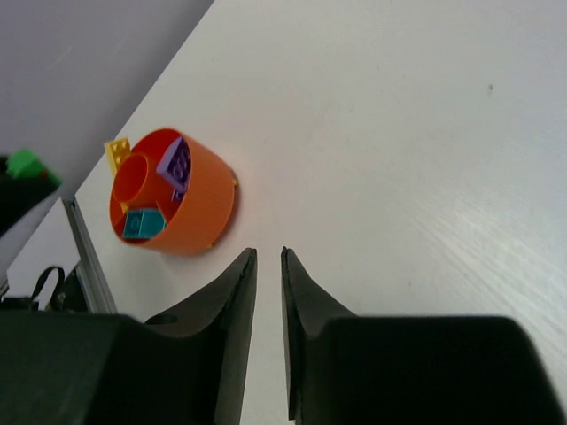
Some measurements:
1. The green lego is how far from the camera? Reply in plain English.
The green lego lies at roughly 28.8 centimetres from the camera.
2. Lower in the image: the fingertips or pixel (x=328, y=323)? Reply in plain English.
Pixel (x=328, y=323) is lower in the image.
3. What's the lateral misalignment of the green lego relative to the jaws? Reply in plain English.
In the left-right direction, the green lego is displaced from the claw by 21.4 centimetres left.
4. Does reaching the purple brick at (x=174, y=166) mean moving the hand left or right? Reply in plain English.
Relative to the end effector, the purple brick at (x=174, y=166) falls on the left.
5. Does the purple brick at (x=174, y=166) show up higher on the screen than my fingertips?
Yes.
